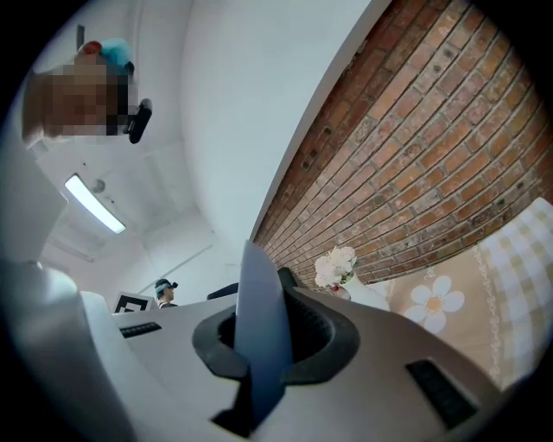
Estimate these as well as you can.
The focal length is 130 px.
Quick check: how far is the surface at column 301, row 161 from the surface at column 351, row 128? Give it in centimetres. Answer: My estimate is 29.4 centimetres.
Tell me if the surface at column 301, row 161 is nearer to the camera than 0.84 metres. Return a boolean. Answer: True
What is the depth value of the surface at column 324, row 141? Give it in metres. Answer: The depth is 0.514 metres.
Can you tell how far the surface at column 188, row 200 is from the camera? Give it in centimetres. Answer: 258.3 centimetres.
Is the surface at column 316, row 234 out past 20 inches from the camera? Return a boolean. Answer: True
